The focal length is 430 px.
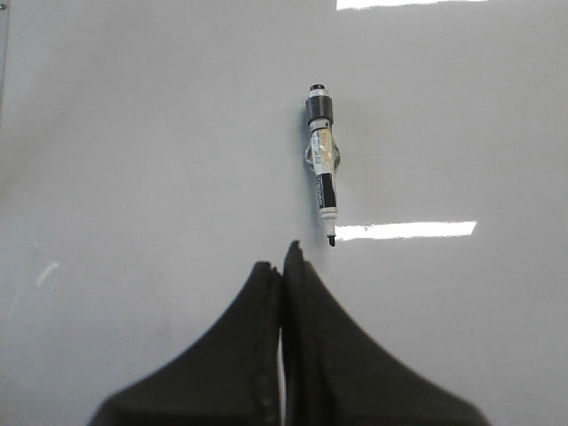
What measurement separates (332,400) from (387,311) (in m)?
0.31

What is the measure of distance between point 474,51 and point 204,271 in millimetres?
307

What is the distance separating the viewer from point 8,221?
0.38 metres

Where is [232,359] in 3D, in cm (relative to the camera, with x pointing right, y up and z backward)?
(-0.9, -2.7, -7.1)

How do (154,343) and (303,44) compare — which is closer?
(154,343)

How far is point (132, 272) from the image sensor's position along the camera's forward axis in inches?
14.60

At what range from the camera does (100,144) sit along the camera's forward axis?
392 millimetres

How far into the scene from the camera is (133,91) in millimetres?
401

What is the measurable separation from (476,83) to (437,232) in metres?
0.14

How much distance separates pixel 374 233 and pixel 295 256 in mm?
253

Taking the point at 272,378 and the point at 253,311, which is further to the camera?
the point at 253,311

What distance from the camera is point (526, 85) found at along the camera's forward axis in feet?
1.26

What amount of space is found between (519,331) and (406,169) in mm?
155

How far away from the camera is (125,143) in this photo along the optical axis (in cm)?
39.2

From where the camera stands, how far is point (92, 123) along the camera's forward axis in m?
0.40

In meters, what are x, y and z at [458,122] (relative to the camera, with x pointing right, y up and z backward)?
(0.151, 0.061, -0.381)

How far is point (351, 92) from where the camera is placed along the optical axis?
0.39 meters

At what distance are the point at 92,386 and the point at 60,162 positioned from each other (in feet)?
0.63

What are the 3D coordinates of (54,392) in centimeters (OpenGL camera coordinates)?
(-18.7, -16.2, -35.7)

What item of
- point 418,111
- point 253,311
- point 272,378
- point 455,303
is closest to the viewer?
point 272,378

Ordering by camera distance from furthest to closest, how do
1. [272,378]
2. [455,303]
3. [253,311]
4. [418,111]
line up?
[418,111] → [455,303] → [253,311] → [272,378]

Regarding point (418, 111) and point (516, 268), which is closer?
point (516, 268)

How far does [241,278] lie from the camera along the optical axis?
0.37 meters
